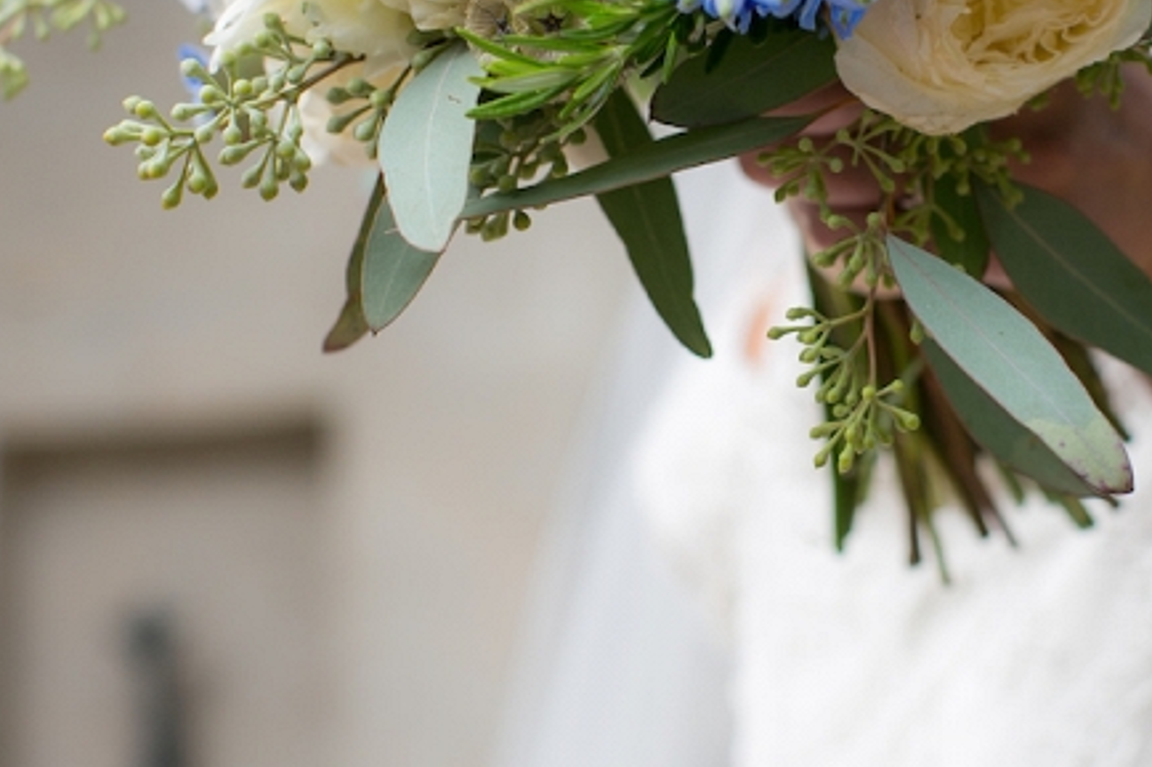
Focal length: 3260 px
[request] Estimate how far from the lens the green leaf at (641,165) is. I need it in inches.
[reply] 31.4
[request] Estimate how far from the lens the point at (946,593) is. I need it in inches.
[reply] 45.9
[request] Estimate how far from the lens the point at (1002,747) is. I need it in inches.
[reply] 43.9
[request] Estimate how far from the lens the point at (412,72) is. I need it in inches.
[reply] 31.5
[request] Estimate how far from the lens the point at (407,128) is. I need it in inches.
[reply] 30.9
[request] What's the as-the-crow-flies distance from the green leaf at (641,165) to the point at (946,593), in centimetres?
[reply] 40.6
